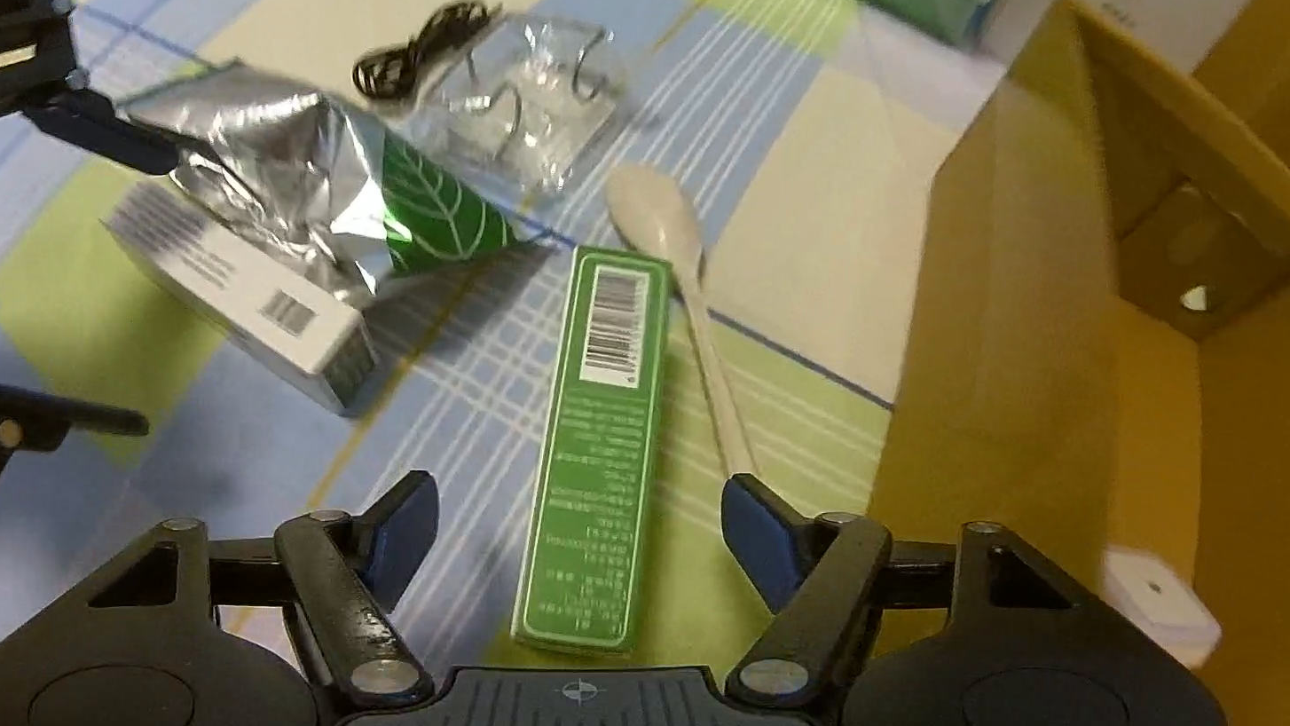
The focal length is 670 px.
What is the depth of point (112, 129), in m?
0.167
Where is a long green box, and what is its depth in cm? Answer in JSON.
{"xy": [598, 450], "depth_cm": 16.9}
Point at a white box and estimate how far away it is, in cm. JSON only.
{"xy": [260, 289], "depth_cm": 20.1}
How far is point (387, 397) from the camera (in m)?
0.228
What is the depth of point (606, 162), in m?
0.279
